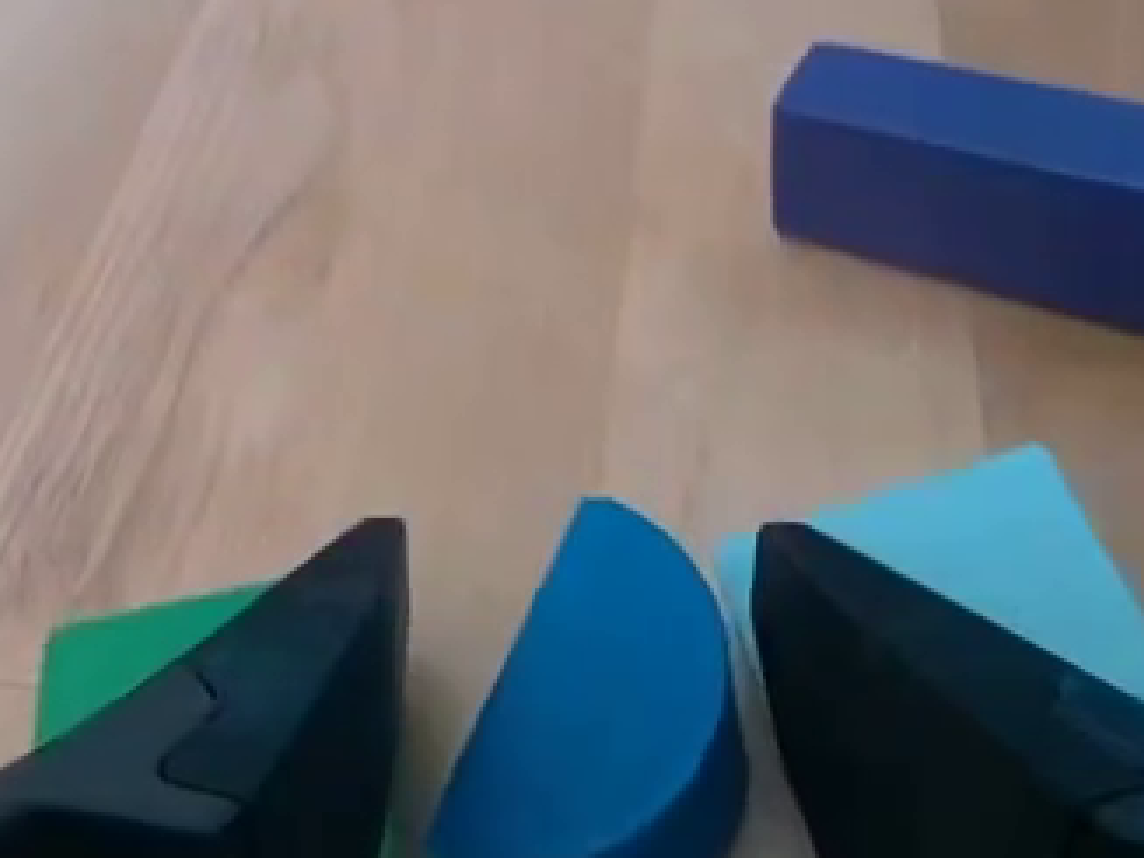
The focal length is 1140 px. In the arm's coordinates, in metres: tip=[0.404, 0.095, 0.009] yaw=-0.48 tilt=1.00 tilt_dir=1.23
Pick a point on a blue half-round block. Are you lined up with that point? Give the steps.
Blue half-round block: at (582, 730)
Spot straight below the gripper: (589, 587)
Offset right in the image ≈ -0.002 m
Offset up in the image ≈ -0.014 m
Image right, in the arm's axes = (cos(yaw), sin(yaw)) = (cos(-0.48), sin(-0.48)) = (0.887, -0.462)
Image up, in the arm's axes = (-sin(yaw), cos(yaw)) = (0.462, 0.887)
Move = offset right × image right + offset up × image up = -0.002 × (0.887, -0.462) + (-0.014) × (0.462, 0.887) = (-0.008, -0.011) m
Target = tip + move = (0.404, 0.095) + (-0.008, -0.011) = (0.396, 0.084) m
Length of the move = √((-0.008)² + (-0.011)²) = 0.014 m
Lined up (within 0.02 m)? 0.014 < 0.02, so yes
